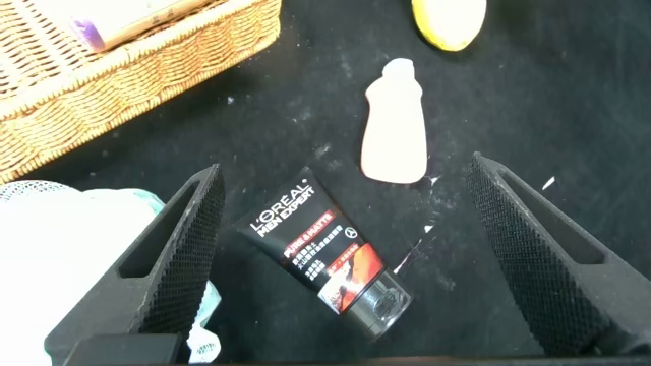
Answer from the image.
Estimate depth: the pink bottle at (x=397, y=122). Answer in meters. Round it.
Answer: 0.27
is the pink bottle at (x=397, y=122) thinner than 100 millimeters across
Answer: yes
